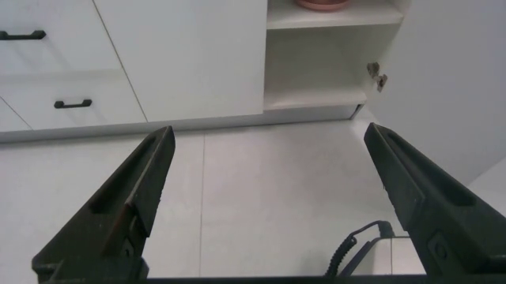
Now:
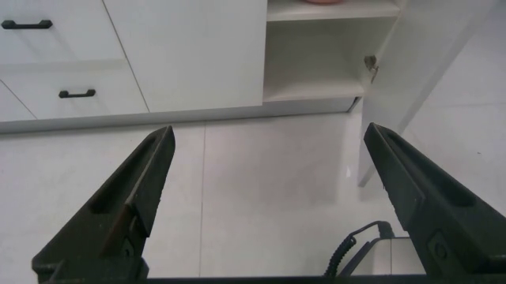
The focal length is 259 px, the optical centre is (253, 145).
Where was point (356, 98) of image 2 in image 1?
[359, 105]
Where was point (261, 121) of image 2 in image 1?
[261, 129]
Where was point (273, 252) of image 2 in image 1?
[274, 267]
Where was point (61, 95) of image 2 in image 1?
[56, 106]
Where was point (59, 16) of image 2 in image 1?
[53, 27]
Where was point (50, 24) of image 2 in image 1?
[44, 35]
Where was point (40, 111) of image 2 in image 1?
[36, 121]
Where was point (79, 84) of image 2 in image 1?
[74, 94]
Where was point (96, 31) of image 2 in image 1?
[92, 41]
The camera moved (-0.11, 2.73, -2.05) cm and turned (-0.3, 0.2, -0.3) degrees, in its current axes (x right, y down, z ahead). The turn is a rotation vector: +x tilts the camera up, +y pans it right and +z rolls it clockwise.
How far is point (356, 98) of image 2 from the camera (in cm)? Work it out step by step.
In image 1: (359, 105)
Lens distortion: small
With the camera's turn undone = (359, 105) rotated by (0.3, -0.2, 0.3) degrees = (358, 104)
Parallax in y = 104 - 98 = 6 px, too small to triangulate
Depth by eye ~ 97.7 cm
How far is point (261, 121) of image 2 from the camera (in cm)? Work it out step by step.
In image 1: (261, 129)
Lens distortion: small
With the camera's turn undone = (261, 129) rotated by (0.3, -0.2, 0.3) degrees = (260, 128)
Parallax in y = 128 - 121 = 7 px, too small to triangulate
Depth by eye ~ 98.3 cm
